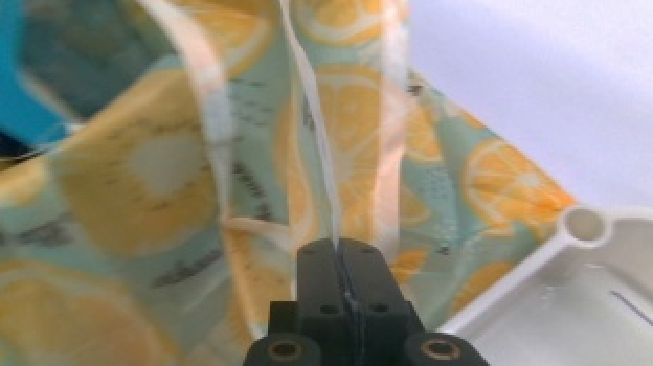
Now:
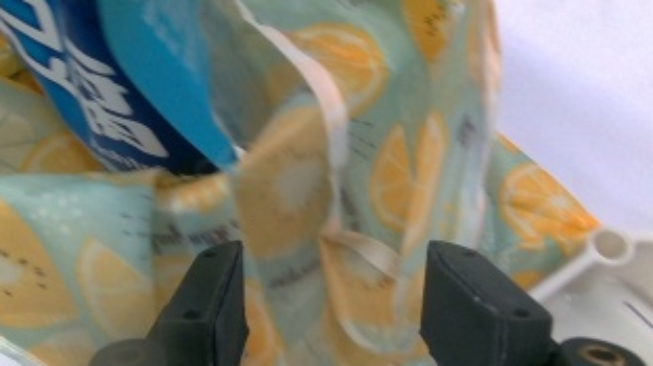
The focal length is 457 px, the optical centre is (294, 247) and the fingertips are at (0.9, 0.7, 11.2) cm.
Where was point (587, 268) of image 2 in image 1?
[559, 254]
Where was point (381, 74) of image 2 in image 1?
[267, 22]
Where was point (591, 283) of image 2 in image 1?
[571, 271]
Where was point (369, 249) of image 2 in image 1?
[279, 236]
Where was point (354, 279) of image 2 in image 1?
[264, 271]
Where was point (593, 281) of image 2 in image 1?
[573, 269]
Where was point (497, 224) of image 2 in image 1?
[459, 210]
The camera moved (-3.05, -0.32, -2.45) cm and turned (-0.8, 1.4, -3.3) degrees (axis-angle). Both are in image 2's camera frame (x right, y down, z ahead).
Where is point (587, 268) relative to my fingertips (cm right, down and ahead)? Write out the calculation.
Same point in image 1: (559, 254)
Lens distortion: small
Without the rotation = (559, 254) rotated by (0.8, -1.4, 3.3) degrees = (544, 262)
Disparity in x = 544 - 587 = -43 px
Pixels from centre = 544 - 294 = 250 px
Depth = (focal length * move right - pixels from centre * move ahead) / disparity = (457 * (-3.05) - 250 * (-2.45)) / (-43) = (-1393.85 - (-612.5)) / (-43) = -781.35 / (-43) = 18.2 cm
Right of the camera = (x - centre x) * depth / focal length = (587 - 294) * 18.2 / 457 = 11.7 cm
Down from the camera = (y - centre y) * depth / focal length = (268 - 247) * 18.2 / 457 = 0.8 cm
From the fingertips = (right, down, depth) - fingertips = (11.7, 0.8, 18.2) - (0.9, 0.7, 11.2) = (10.8, 0.1, 7.0) cm
Between the fingers? no
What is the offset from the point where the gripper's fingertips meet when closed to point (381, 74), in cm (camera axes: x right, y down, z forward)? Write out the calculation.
Same point in image 1: (267, 22)
Lens distortion: small
Without the rotation = (267, 22) rotated by (0.8, -1.4, 3.3) degrees = (269, 12)
Disparity in x = 269 - 381 = -112 px
Pixels from centre = 269 - 294 = -25 px
Depth = (focal length * move right - pixels from centre * move ahead) / disparity = (457 * (-3.05) - (-25) * (-2.45)) / (-112) = (-1393.85 - 61.25) / (-112) = -1455.1 / (-112) = 13.0 cm
Right of the camera = (x - centre x) * depth / focal length = (381 - 294) * 13.0 / 457 = 2.5 cm
Down from the camera = (y - centre y) * depth / focal length = (74 - 247) * 13.0 / 457 = -4.9 cm
From the fingertips = (right, down, depth) - fingertips = (2.5, -4.9, 13.0) - (0.9, 0.7, 11.2) = (1.6, -5.6, 1.8) cm
Between the fingers? no
